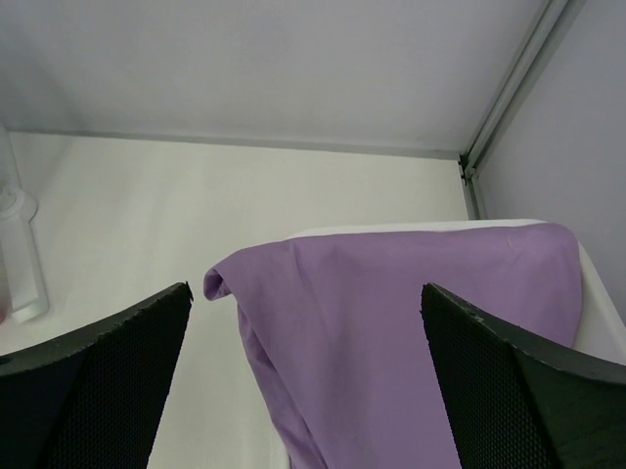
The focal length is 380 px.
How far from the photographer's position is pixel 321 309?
24.0 centimetres

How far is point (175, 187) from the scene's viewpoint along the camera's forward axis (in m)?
0.57

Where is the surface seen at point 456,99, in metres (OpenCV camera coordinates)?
(0.211, -0.204, 0.561)

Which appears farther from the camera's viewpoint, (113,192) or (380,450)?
(113,192)

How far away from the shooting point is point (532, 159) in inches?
19.70

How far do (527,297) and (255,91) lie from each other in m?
0.45

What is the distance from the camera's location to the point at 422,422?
26.9 centimetres

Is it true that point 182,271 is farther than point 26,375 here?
Yes

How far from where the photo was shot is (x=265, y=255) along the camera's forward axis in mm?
231

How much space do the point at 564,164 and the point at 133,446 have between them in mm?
495

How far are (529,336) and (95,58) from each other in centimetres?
62.1

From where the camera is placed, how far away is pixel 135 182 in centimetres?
57.0

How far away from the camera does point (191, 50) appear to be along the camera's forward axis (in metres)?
0.51

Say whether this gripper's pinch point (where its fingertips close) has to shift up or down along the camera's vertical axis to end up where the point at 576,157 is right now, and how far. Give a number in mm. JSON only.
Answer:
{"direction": "up", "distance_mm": 108}

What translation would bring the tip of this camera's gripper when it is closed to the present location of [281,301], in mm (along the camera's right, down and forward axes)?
(-15, 17, 76)

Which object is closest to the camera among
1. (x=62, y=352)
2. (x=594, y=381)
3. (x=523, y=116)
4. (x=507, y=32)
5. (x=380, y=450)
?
(x=594, y=381)

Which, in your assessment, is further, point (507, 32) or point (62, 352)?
point (507, 32)

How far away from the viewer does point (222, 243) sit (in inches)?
20.46

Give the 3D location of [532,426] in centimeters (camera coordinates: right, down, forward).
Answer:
(4.4, 3.8, 7.6)

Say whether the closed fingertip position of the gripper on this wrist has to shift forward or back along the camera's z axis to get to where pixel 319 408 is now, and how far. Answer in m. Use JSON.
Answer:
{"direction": "forward", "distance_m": 0.075}

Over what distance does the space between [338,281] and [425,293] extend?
106mm

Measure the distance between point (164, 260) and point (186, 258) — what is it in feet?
0.09

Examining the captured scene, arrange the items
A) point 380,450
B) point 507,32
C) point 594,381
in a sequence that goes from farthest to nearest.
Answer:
1. point 507,32
2. point 380,450
3. point 594,381

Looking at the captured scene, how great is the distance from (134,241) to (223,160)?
18.2 centimetres

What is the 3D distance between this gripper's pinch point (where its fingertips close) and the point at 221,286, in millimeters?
98

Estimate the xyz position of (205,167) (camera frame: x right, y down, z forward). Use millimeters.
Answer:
(-165, -108, 591)

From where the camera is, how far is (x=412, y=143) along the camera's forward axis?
0.64 meters
